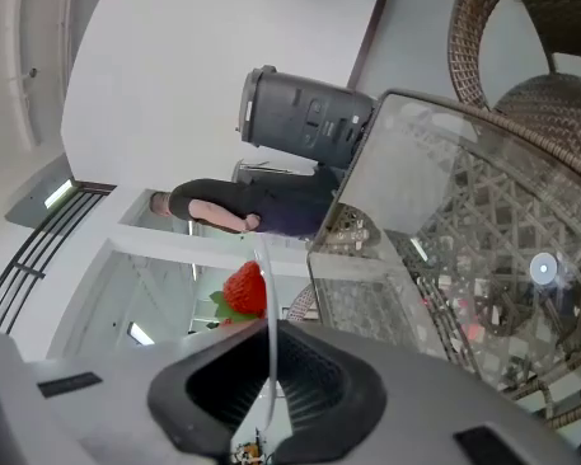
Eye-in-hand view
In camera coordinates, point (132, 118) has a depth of 1.44 m.
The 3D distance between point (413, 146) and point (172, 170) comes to 2.33 m.
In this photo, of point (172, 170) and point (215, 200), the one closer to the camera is point (215, 200).
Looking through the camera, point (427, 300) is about 0.26 m away.
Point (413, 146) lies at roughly 0.32 m from the camera.
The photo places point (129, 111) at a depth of 1.38 m.
